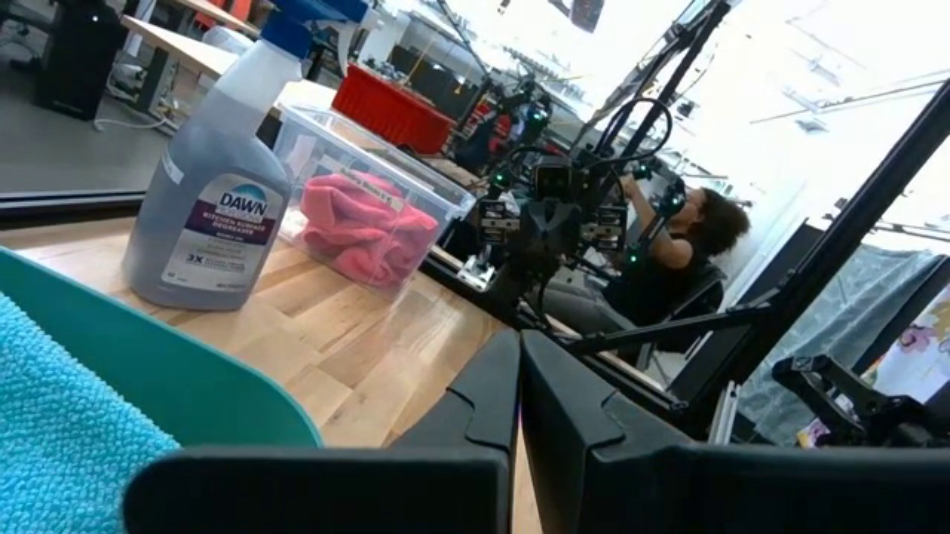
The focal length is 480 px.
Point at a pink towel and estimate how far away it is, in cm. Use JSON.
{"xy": [374, 236], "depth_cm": 59.6}
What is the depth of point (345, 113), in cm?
220.5
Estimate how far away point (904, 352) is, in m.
2.478
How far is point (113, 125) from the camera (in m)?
3.059
